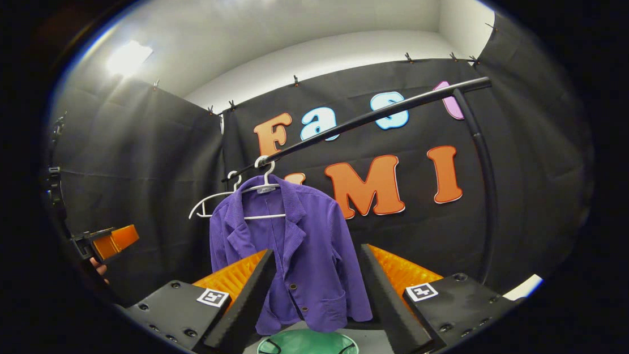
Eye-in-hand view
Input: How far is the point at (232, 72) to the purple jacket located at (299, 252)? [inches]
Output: About 116.7 in
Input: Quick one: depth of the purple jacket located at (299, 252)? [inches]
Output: About 18.7 in
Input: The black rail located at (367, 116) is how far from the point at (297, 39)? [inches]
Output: About 97.5 in
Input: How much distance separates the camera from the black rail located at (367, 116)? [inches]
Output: About 11.5 in
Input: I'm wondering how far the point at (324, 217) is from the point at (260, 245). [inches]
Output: About 8.6 in
